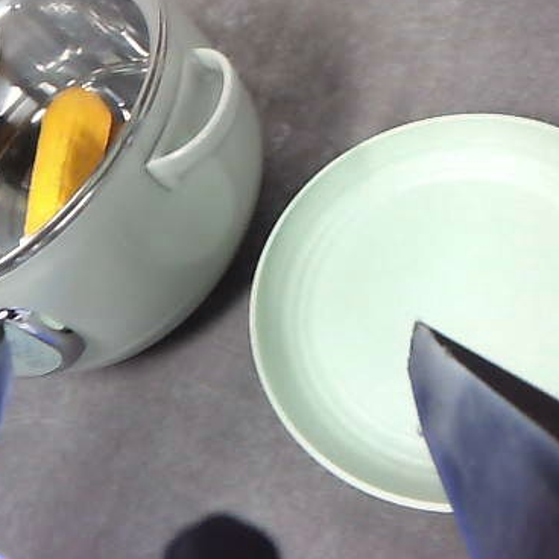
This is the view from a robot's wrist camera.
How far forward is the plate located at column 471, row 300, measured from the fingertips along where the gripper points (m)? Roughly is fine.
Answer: 0.19 meters
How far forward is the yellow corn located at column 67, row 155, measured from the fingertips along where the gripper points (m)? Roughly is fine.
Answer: 0.30 meters
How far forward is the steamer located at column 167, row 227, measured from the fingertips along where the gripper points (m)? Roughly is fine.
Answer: 0.21 meters
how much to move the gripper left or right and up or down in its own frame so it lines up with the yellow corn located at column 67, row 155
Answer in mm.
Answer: 89 millimeters to the left, 53 millimeters down
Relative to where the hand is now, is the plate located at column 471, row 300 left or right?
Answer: Right
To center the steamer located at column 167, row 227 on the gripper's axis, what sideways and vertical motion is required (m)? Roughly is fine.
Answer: 0.02 meters to the left, 0.07 meters down
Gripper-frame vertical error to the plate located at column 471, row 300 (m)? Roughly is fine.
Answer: 0.09 meters down
